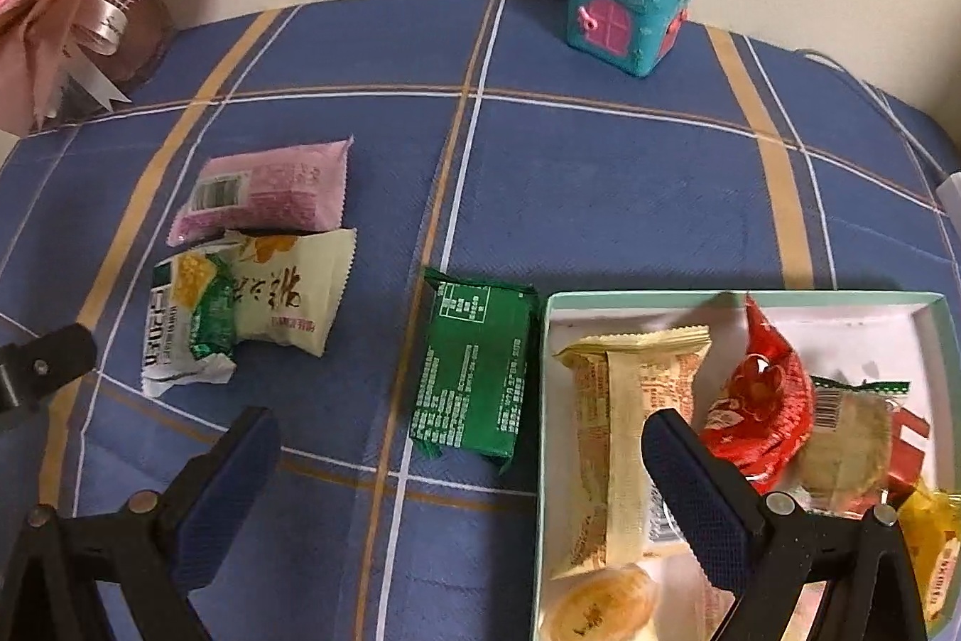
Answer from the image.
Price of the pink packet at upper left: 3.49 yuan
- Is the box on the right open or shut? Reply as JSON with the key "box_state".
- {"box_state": "open"}
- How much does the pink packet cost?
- 3.49 yuan
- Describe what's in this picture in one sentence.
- A gripper is over a plaid cloth with several wrapped snacks lying on it and more snacks in an open box on the right.
- For my depth test, please say which of the round pastry cup at pixel (595, 619) and the shallow mint-rimmed tray at pixel (734, 298) is the farther object. Use a full sentence.
- Checking the round pastry cup at pixel (595, 619) against the shallow mint-rimmed tray at pixel (734, 298), the farther from the camera turns out to be the shallow mint-rimmed tray.
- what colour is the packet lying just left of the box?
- green with white print
